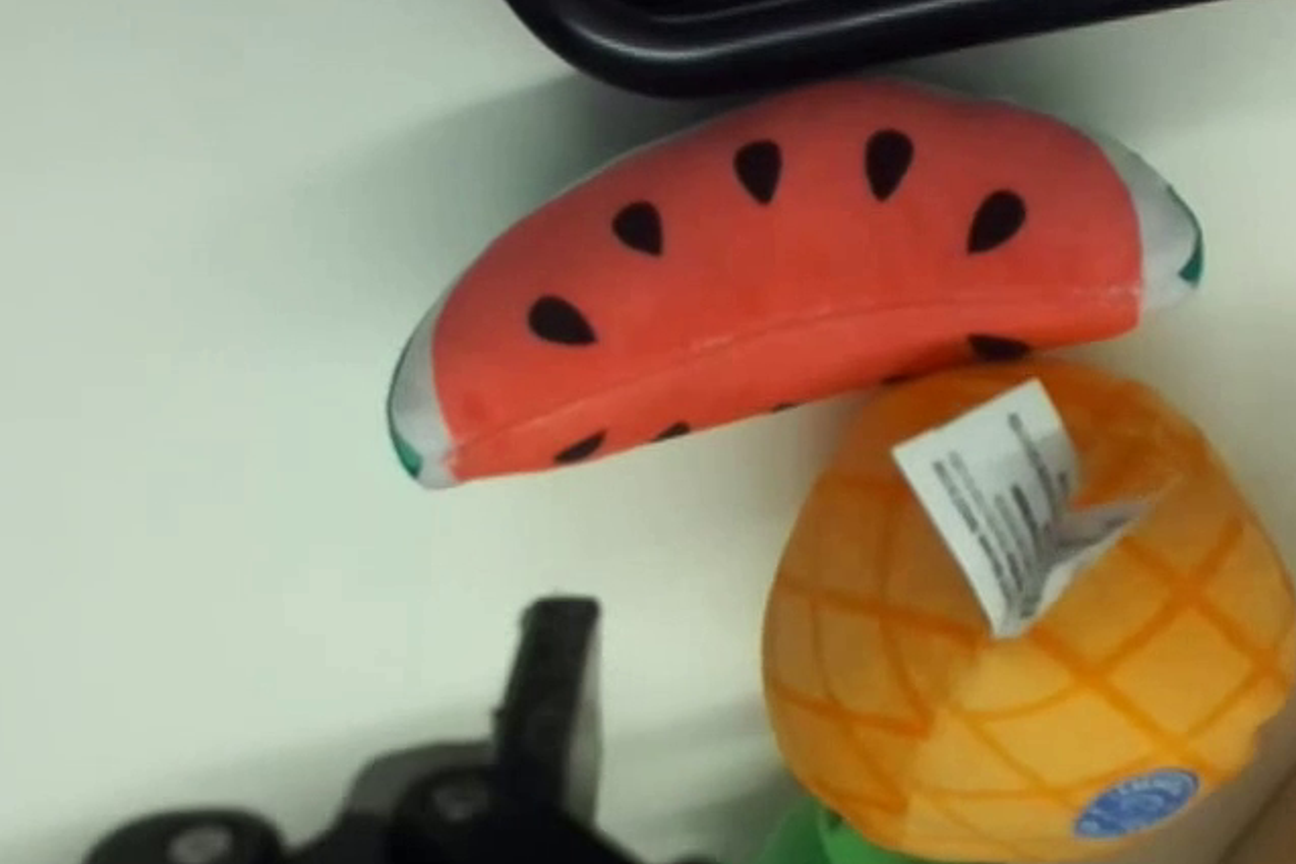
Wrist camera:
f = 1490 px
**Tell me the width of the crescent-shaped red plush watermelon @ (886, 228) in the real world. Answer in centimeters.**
5.0 cm.

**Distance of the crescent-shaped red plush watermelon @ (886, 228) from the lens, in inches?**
9.4 in.

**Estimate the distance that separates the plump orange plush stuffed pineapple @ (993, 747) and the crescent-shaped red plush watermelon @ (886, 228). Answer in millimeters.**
83 mm.

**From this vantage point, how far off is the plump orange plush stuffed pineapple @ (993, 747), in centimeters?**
22.3 cm.

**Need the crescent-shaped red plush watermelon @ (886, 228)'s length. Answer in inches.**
4.8 in.

